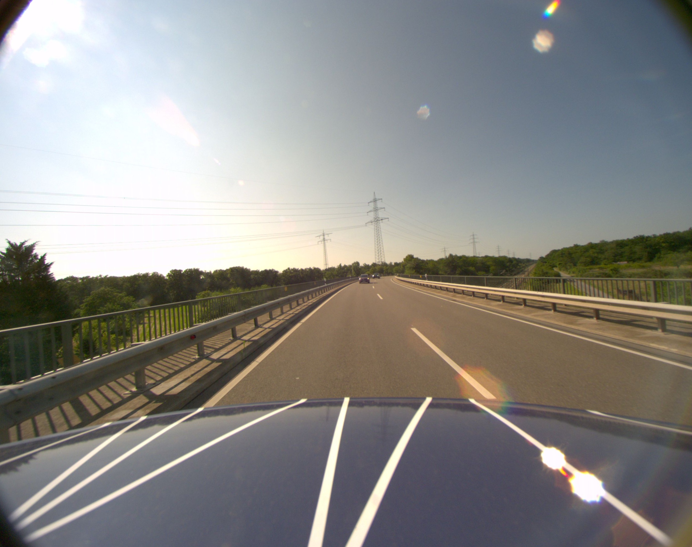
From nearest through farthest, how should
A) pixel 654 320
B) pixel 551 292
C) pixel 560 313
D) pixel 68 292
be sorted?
1. pixel 654 320
2. pixel 560 313
3. pixel 551 292
4. pixel 68 292

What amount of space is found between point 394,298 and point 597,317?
9935 millimetres

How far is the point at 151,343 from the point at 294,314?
19.2ft

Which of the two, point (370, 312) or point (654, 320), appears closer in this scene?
point (654, 320)

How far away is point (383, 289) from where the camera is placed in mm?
23143

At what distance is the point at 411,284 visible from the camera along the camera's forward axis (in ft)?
96.8

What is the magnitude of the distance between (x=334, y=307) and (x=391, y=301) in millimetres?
3448

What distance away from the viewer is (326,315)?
10156 millimetres

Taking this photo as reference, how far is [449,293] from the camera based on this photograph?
16056 mm

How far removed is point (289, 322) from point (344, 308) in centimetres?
377

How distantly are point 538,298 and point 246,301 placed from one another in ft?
32.1

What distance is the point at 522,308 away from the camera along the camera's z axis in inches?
364

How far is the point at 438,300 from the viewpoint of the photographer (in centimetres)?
1355

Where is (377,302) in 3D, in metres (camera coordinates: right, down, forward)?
(1.71, 1.49, 13.73)

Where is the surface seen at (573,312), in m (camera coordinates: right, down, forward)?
(7.37, 1.17, 7.92)

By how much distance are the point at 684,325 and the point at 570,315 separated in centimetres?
330

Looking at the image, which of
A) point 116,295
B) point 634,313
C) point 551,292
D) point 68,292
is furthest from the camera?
point 116,295

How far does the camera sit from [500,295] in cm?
996

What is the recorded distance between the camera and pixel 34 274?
73.4 ft

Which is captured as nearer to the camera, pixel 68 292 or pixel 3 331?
pixel 3 331

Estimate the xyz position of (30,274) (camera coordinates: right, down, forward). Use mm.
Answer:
(-28454, -181, 21802)

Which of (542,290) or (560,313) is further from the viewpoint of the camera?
(542,290)

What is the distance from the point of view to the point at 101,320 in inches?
2412
